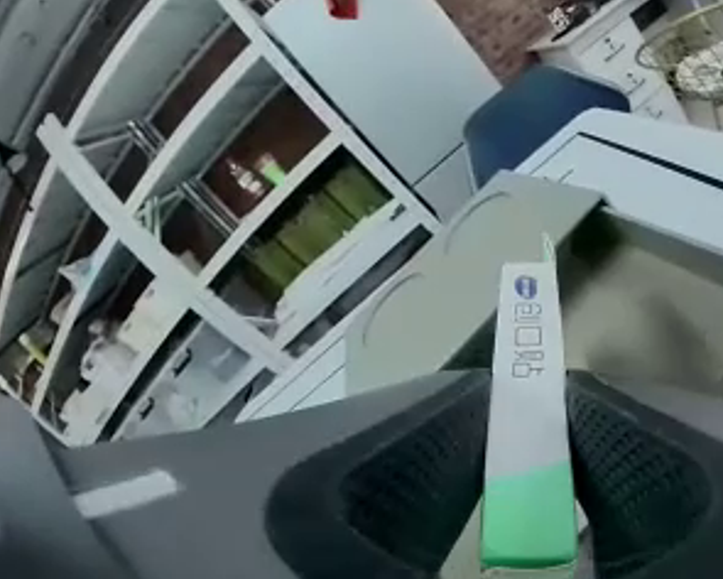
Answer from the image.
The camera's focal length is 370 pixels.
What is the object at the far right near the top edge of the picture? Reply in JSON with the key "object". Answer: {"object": "wire basket"}
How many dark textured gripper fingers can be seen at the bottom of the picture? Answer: There are two dark gripper fingers.
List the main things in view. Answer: white and green box, gripper, beige bin, shelves, blue chair, white desk, drawers, wire basket
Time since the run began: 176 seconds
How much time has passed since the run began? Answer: 176 seconds
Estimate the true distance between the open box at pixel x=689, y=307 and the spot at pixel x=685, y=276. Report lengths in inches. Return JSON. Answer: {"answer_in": 0.9}
